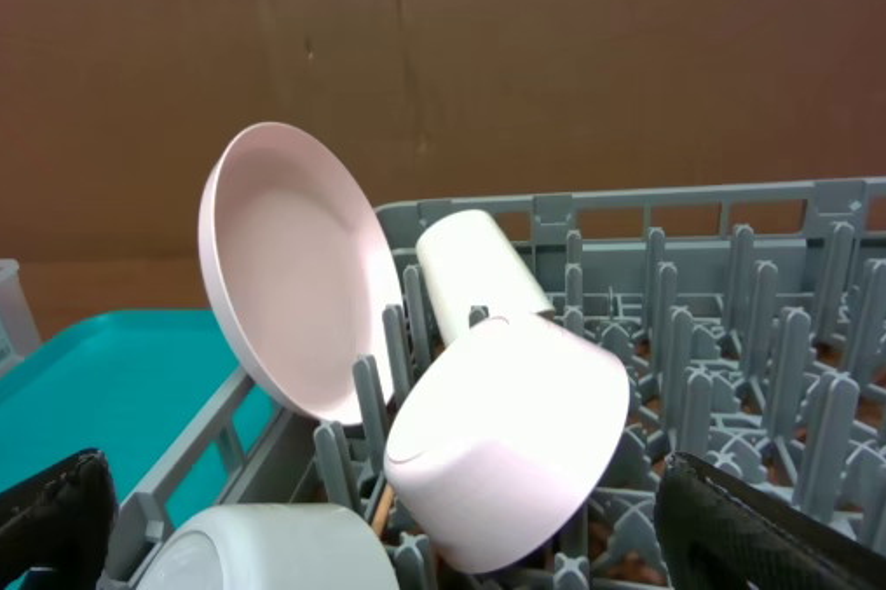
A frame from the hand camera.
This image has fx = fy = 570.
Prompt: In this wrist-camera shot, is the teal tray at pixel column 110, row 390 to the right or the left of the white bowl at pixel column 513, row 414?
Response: left

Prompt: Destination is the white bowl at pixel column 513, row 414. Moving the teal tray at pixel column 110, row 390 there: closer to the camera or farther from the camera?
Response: closer

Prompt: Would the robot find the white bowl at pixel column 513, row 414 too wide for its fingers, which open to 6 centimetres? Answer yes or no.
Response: yes

